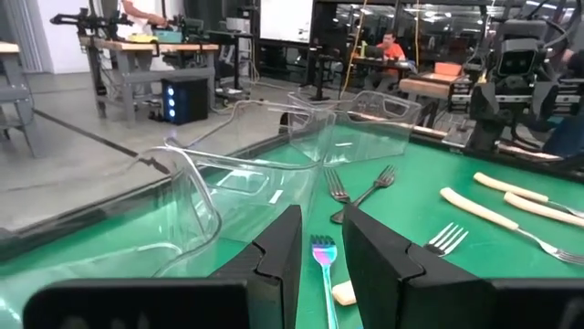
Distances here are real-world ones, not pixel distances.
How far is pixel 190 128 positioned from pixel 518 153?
2978 millimetres

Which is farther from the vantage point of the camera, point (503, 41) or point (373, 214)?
point (503, 41)

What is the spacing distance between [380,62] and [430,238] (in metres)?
3.553

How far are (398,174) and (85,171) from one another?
2.372 m

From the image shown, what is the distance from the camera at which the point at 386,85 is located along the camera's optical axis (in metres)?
4.012

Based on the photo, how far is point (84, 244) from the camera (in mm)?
311

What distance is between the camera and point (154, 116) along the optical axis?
3315mm

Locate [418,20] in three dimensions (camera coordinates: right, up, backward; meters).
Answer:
(1.647, 1.957, -3.912)

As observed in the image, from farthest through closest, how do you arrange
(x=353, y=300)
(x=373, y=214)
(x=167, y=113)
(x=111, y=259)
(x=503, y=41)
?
(x=167, y=113)
(x=503, y=41)
(x=373, y=214)
(x=111, y=259)
(x=353, y=300)

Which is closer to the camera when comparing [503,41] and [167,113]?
[503,41]

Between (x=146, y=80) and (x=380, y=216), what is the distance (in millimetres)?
3240

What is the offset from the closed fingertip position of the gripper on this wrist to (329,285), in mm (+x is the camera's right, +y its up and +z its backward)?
(22, -91, -165)

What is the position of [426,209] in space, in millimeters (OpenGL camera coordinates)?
(192, -62, -429)

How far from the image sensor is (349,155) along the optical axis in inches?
22.96

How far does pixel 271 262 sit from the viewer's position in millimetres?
65

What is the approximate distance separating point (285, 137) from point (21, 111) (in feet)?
8.392

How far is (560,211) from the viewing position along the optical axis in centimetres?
43.5

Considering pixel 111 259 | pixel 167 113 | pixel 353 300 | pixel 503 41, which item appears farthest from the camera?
pixel 167 113

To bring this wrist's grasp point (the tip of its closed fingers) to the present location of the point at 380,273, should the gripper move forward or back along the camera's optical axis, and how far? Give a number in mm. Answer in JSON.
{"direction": "back", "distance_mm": 41}

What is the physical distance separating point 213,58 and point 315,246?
144.88 inches

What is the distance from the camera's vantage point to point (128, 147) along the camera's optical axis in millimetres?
2580

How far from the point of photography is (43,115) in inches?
127.30

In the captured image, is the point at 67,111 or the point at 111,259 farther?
the point at 67,111

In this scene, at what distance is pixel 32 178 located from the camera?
2015mm

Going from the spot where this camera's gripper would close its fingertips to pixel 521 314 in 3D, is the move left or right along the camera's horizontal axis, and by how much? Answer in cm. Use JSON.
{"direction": "right", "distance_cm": 1.8}

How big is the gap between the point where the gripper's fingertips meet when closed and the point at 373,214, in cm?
31.8

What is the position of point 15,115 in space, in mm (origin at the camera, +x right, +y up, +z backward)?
(-2295, 423, -2398)
